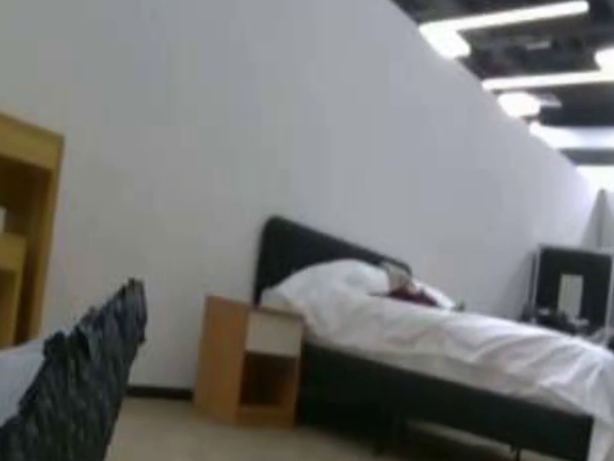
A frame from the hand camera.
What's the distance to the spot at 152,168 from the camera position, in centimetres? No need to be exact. 322 cm.
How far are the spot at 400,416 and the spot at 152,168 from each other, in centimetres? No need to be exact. 148 cm.
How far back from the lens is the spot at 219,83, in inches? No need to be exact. 138 in.
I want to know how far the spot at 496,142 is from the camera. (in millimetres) 5454 mm.
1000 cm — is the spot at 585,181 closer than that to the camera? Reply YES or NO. YES.
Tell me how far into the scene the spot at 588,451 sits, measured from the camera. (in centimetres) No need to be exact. 226 cm.
